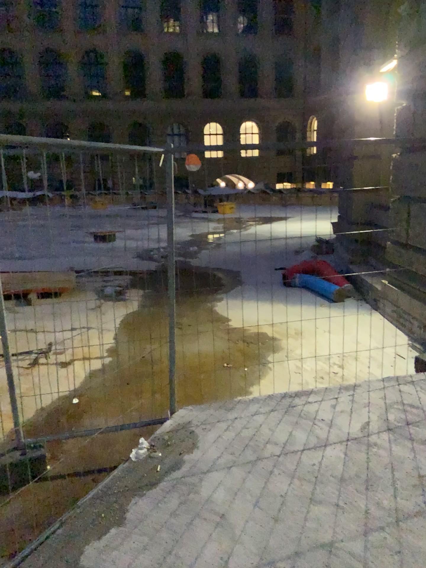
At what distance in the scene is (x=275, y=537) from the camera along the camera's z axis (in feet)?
6.72

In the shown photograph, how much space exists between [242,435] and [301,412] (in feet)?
1.48

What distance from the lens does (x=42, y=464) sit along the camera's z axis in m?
2.88

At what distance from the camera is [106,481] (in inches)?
97.0

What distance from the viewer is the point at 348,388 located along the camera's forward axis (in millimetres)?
3271

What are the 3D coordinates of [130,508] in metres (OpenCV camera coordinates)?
(-0.39, 1.10, 2.26)

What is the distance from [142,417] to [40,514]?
32.3 inches

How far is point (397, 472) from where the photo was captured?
2367mm

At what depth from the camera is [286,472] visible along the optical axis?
2.44 meters

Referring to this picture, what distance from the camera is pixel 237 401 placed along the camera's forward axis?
3211mm

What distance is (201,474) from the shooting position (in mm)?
2465

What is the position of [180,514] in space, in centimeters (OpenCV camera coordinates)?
(-15, 111, 220)

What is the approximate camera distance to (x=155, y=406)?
3.13 m

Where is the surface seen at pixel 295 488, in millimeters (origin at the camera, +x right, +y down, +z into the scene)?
(408, 1033, 2318)
